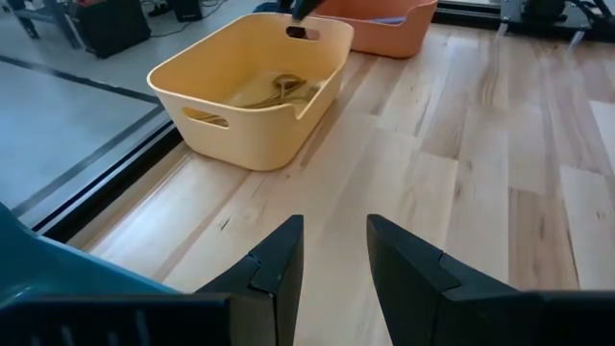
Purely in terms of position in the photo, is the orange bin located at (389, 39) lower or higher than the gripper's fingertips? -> Higher.
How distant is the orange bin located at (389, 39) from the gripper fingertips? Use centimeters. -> 40.9 cm.
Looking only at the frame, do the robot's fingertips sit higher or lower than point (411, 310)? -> Higher.
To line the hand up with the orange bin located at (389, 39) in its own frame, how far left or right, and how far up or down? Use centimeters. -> 10.3 cm to the right, 8.7 cm up.
